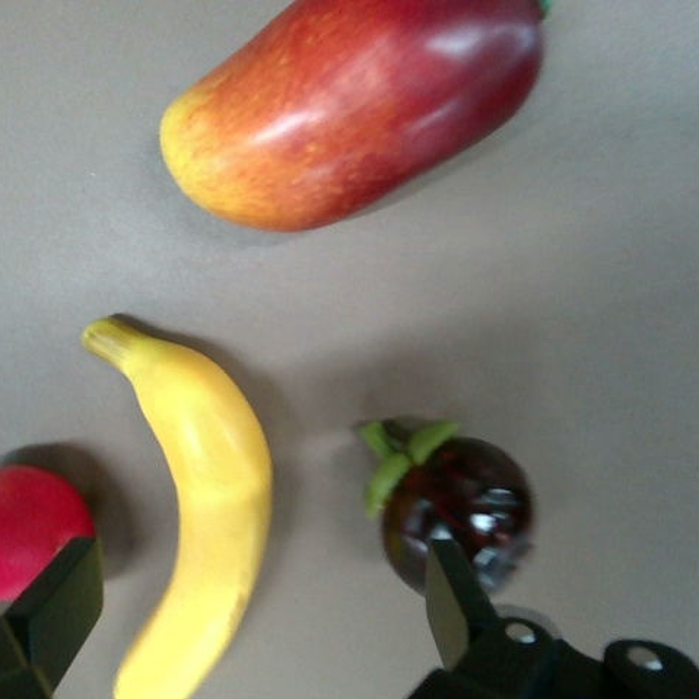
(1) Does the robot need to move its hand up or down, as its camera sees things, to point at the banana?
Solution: up
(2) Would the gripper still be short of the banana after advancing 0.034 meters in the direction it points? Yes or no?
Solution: yes
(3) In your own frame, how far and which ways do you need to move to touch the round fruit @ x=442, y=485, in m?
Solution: right 0.06 meters; up 0.01 meters; forward 0.03 meters
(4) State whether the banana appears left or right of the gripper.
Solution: left
